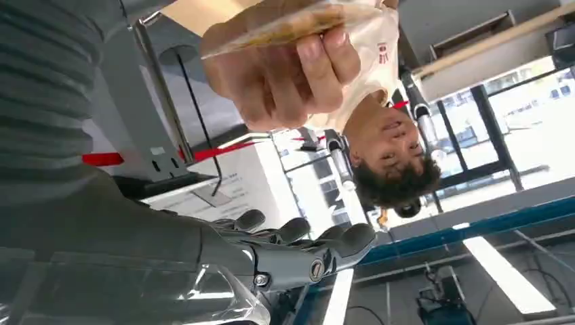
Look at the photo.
Estimate how far from the lens the surface at (x=270, y=220) is.
1) 9.6 m
2) 3.2 m
3) 5.5 m
3
